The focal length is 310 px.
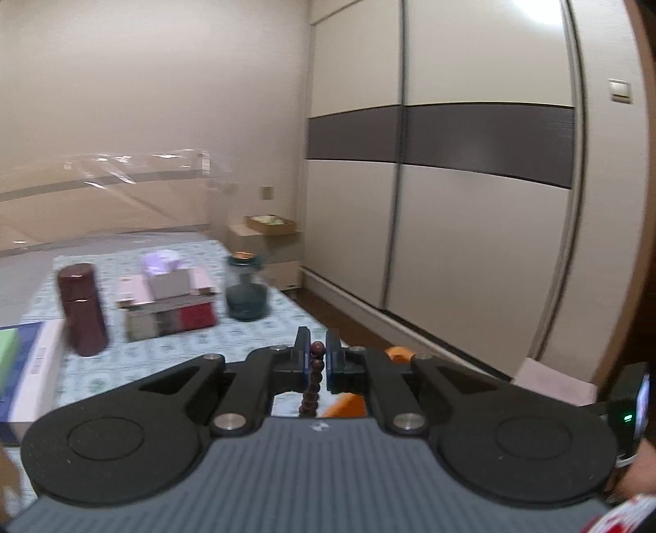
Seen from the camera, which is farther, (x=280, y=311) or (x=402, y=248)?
(x=402, y=248)

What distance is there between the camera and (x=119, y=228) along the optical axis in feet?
4.82

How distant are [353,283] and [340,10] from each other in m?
1.81

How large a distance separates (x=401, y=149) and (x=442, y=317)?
0.82 meters

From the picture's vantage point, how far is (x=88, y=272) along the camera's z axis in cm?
51.1

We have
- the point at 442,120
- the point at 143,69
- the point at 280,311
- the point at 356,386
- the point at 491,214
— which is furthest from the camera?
the point at 143,69

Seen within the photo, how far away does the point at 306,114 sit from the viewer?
6.562 ft

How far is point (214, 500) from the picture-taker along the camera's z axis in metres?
0.04

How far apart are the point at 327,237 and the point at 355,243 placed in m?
0.28

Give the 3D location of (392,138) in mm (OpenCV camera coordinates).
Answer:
(364, -601, 1415)

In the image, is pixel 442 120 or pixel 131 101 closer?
pixel 442 120

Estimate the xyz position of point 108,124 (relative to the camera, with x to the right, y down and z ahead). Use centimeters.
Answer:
(-122.5, -78.0, 133.6)

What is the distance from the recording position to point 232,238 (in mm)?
1827

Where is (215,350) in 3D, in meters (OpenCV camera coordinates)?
(-0.222, 0.195, 0.607)

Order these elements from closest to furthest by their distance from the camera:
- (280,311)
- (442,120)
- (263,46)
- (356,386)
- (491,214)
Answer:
(356,386)
(280,311)
(491,214)
(442,120)
(263,46)

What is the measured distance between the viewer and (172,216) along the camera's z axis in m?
1.64

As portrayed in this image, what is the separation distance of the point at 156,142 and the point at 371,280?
1503 mm

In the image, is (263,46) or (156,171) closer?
(156,171)

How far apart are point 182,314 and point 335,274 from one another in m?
1.38

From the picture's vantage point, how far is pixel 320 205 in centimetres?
200.9

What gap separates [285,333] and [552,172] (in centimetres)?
101.8

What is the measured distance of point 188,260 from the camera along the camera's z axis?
1158 mm

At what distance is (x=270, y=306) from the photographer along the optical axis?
0.83 m
